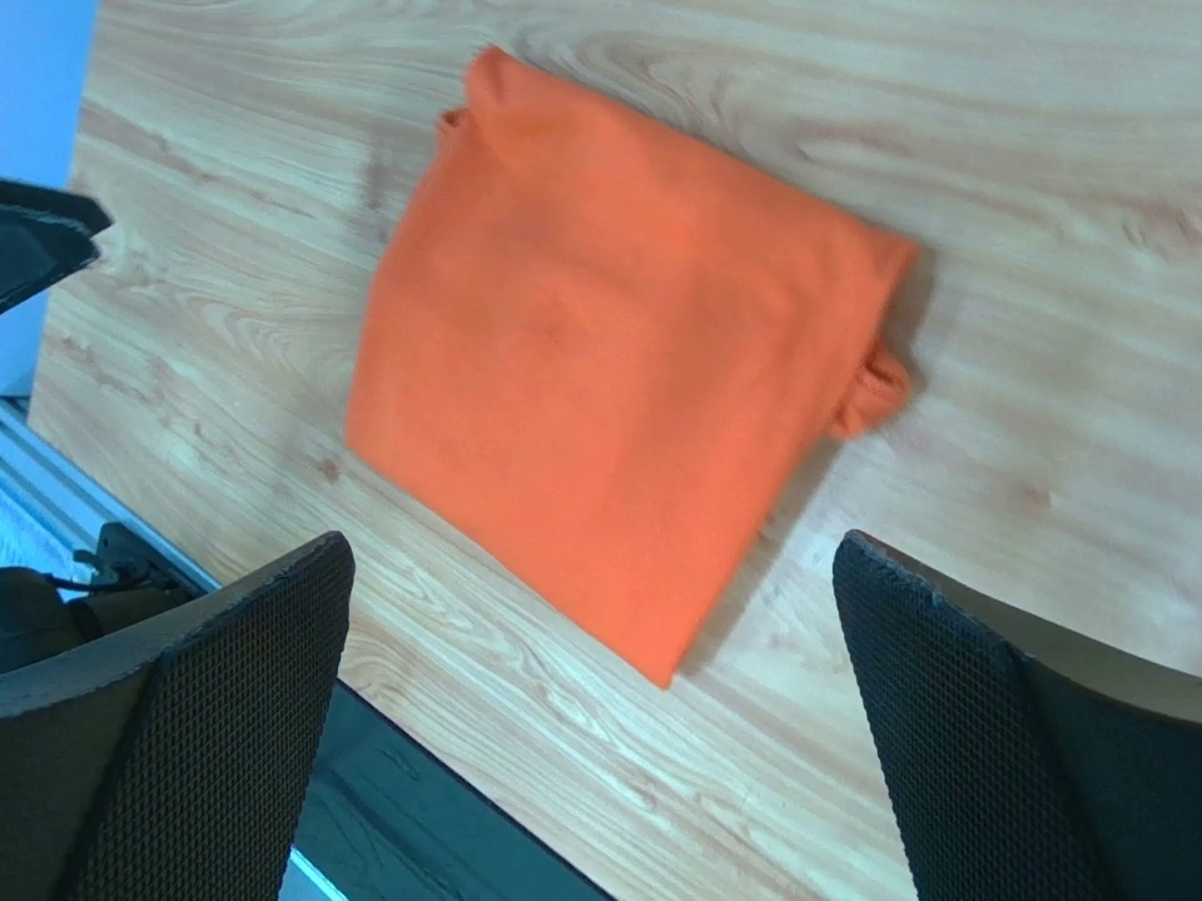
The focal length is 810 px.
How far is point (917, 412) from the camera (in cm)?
31.5
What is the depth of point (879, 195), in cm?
31.9
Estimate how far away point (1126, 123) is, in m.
0.28
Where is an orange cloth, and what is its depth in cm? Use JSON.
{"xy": [619, 352], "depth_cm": 34.4}
